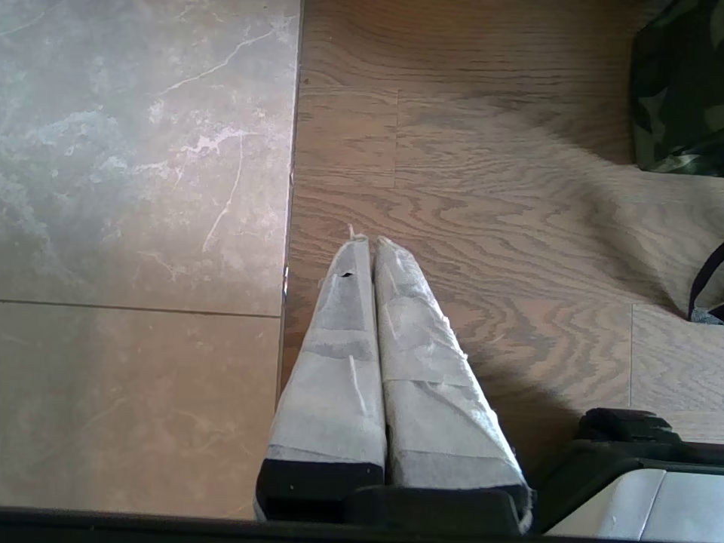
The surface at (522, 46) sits 25.9 inches from the camera.
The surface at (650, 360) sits 25.3 inches from the camera.
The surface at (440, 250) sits 24.7 inches from the camera.
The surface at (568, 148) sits 25.7 inches from the camera.
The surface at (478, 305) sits 24.7 inches from the camera.
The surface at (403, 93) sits 25.1 inches from the camera.
